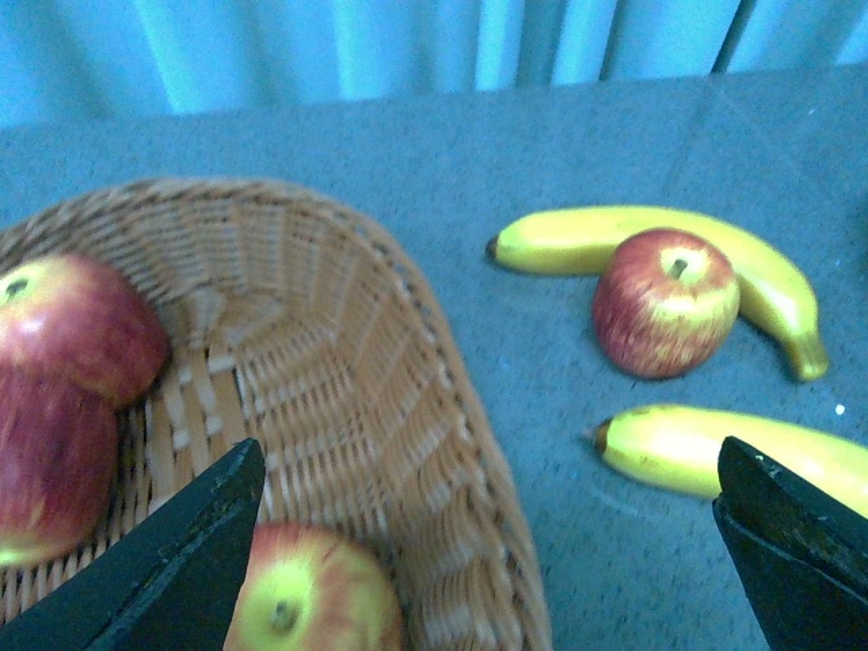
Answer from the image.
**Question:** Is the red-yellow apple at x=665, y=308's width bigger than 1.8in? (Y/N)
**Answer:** Y

